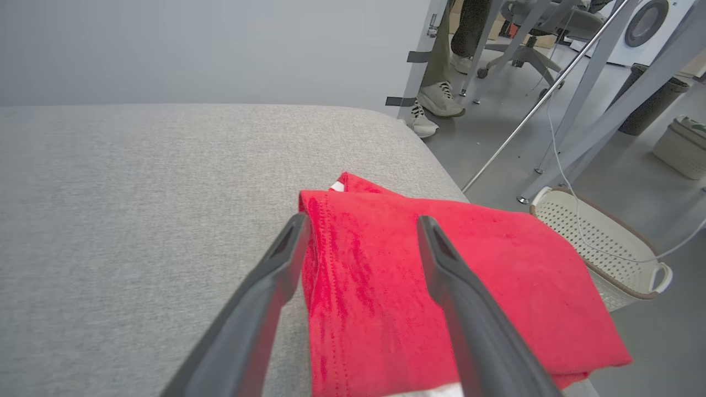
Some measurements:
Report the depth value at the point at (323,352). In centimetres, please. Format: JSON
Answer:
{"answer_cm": 13.2}
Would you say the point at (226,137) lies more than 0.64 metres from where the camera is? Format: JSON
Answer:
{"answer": false}
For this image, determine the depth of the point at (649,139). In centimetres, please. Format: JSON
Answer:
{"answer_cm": 171.8}
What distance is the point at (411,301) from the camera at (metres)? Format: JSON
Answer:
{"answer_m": 0.162}
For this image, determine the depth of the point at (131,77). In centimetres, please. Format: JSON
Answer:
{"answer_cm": 46.8}
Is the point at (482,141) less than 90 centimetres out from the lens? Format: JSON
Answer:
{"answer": false}
